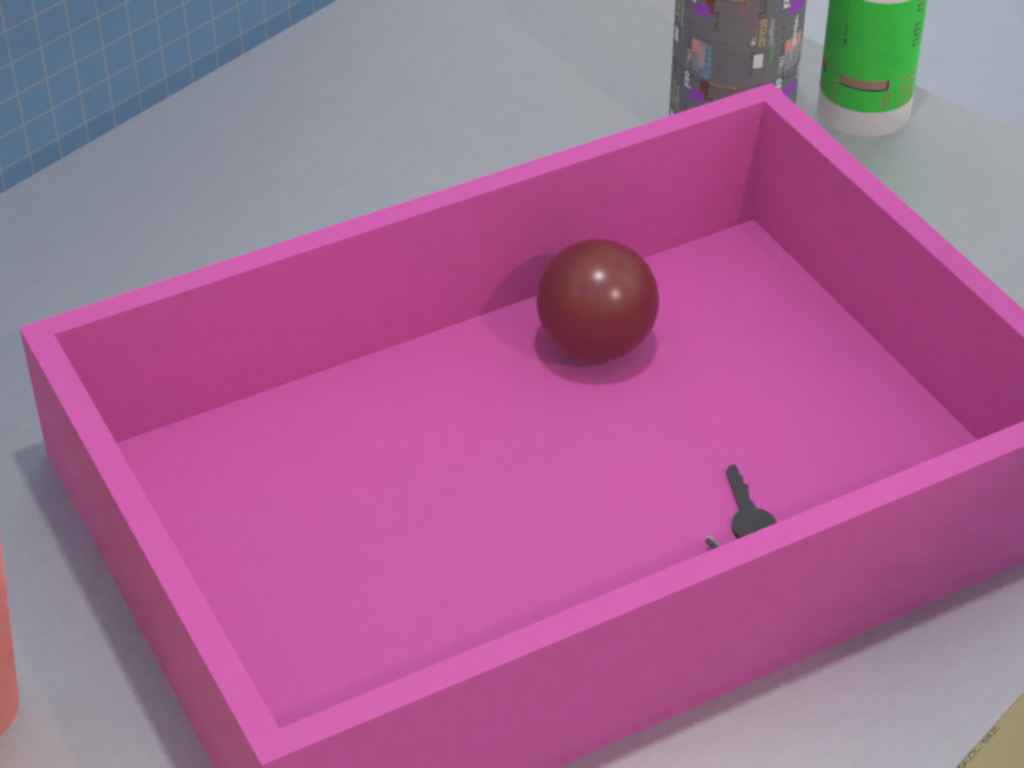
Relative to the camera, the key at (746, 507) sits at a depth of 89.5 centimetres.
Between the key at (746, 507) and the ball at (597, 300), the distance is 11.5 centimetres.
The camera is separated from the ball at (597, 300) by 92.9 centimetres.
